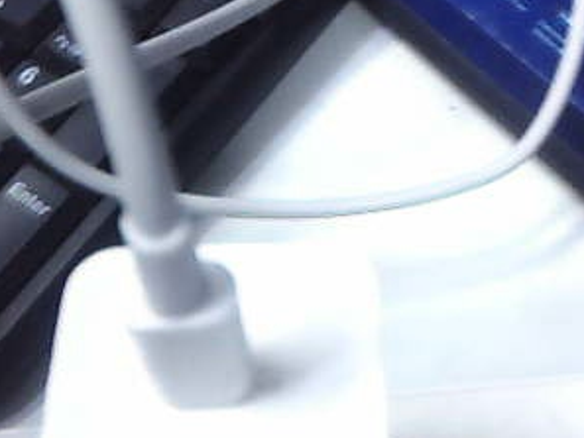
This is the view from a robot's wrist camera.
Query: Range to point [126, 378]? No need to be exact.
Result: 0.09 metres
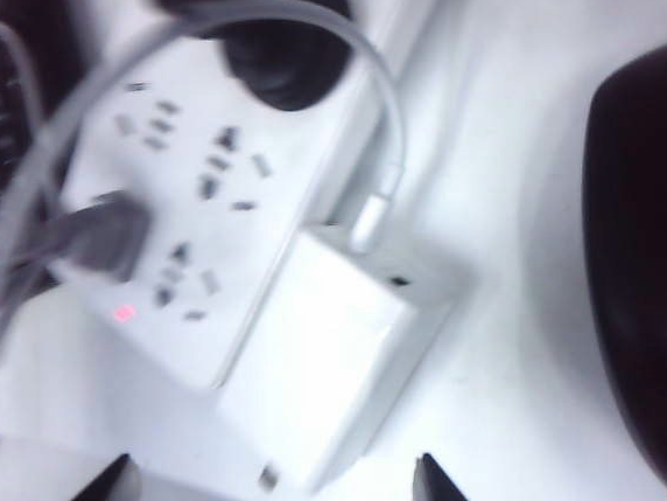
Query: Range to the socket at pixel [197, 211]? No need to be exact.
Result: 0.17 metres
